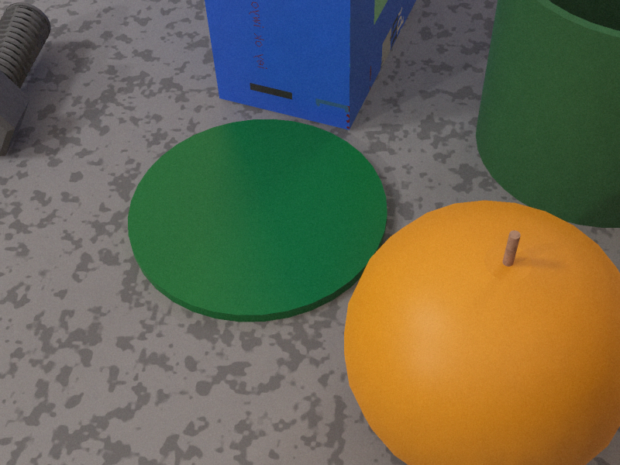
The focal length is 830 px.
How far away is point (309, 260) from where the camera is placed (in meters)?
0.28

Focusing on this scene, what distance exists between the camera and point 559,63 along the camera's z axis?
0.25m

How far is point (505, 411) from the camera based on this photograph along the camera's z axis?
0.18 m

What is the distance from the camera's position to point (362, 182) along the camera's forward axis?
0.30 m

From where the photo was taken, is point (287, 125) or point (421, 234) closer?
point (421, 234)

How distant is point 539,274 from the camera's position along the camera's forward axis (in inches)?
7.53

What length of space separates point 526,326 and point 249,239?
124mm

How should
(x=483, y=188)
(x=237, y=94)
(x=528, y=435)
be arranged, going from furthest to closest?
(x=237, y=94) > (x=483, y=188) > (x=528, y=435)

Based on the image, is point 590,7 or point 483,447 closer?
point 483,447

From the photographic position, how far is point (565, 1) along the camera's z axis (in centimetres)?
31.4

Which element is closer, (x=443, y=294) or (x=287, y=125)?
(x=443, y=294)

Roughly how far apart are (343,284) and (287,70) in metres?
0.09

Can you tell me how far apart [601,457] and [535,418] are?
6.5 centimetres

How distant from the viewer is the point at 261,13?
0.975ft

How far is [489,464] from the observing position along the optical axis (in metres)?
0.19

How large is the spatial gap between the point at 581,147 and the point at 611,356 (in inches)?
3.77

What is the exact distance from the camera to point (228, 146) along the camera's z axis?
31.6cm

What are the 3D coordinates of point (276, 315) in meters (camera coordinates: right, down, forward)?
(-0.011, 0.027, 0.268)

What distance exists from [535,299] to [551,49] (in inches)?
3.75

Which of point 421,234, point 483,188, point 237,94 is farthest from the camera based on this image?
point 237,94

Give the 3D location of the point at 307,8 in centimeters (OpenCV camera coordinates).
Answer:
(-0.1, -7.8, 28.8)

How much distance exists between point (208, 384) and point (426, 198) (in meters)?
0.11

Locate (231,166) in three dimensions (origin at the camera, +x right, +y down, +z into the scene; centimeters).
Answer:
(-2.9, -2.5, 30.9)
